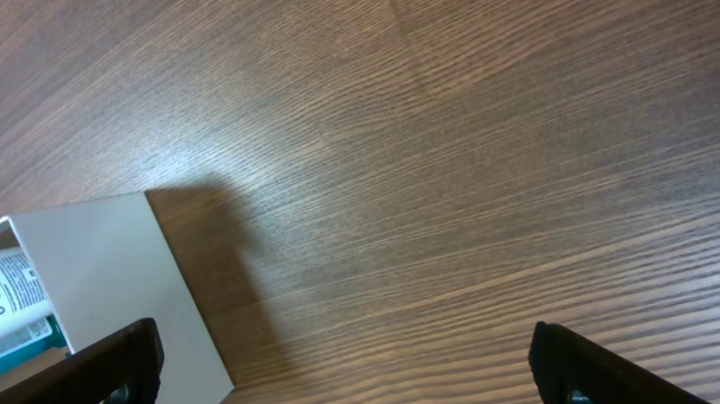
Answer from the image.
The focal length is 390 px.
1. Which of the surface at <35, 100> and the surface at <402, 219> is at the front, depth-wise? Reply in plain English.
Closer: the surface at <402, 219>
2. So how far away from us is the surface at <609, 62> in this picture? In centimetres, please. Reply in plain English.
Around 21.3 cm.
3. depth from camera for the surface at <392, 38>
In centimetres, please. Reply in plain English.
Roughly 24.4 cm.
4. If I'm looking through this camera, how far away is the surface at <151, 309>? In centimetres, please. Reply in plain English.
It's 28.5 cm away.
